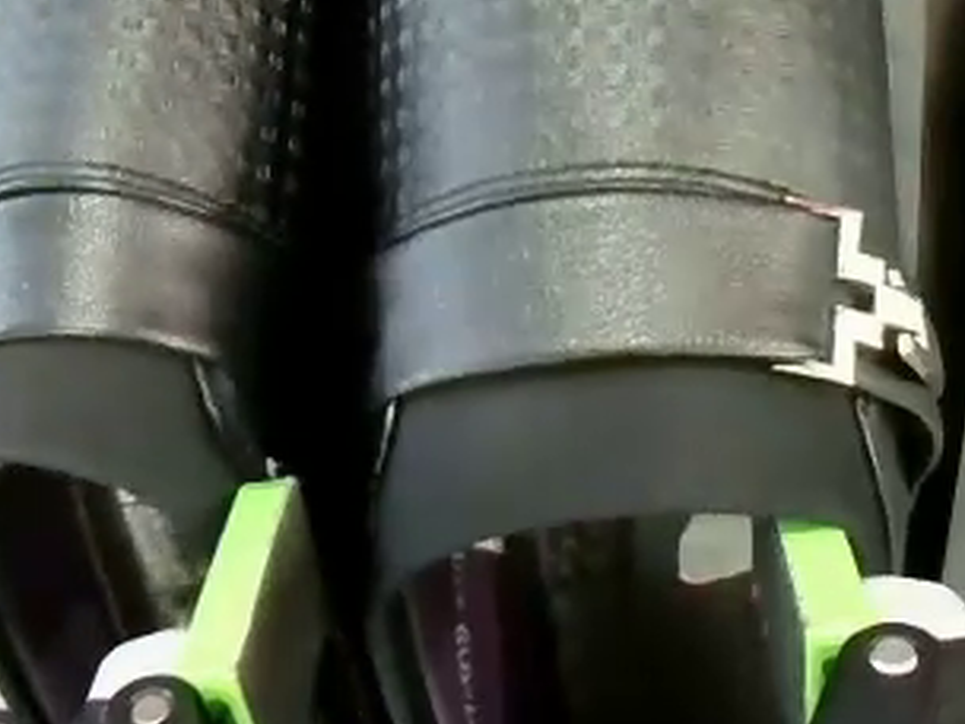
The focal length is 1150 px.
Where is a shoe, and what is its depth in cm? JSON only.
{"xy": [636, 144], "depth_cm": 13.7}
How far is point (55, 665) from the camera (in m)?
0.19
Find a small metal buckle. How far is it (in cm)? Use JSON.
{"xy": [884, 322], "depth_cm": 14.0}
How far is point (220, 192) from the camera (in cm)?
16.1
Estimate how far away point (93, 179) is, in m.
0.15
